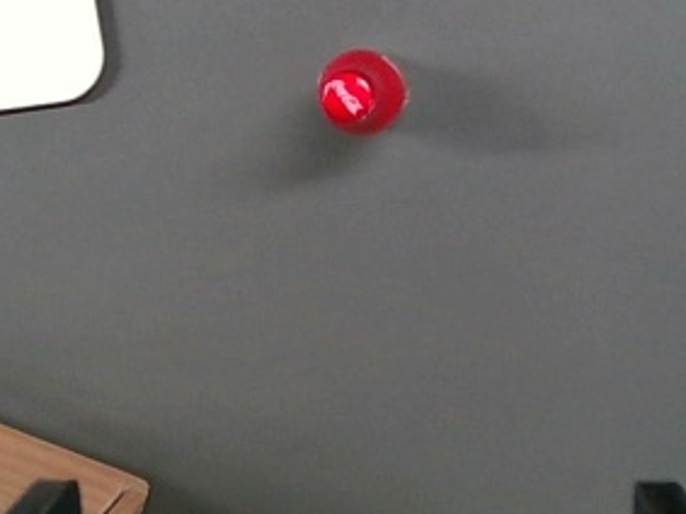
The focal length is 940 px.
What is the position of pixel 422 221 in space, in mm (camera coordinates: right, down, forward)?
(59, -26, 680)

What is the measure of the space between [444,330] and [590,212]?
137 mm

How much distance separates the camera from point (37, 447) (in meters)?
0.723

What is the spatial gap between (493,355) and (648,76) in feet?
0.761

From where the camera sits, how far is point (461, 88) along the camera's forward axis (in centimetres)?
66.0

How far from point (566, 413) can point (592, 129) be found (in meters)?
0.211

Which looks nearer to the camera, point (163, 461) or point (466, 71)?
point (466, 71)

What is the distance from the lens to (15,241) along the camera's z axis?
71.2cm

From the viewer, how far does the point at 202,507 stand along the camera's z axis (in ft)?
2.415

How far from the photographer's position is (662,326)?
678 mm

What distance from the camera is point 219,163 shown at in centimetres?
68.6

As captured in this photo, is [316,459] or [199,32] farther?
[316,459]

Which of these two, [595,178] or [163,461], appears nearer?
[595,178]

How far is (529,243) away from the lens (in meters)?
0.676

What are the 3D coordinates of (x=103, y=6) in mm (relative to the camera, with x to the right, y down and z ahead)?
(-172, -181, 673)

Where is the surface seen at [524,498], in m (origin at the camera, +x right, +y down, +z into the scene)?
(0.138, 0.181, 0.711)

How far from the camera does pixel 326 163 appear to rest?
2.226 ft

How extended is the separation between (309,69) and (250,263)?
14.9 cm

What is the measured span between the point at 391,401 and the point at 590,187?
216 mm

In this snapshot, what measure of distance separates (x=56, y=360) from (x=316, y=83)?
0.286m

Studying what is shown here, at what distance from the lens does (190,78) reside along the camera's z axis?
2.220ft
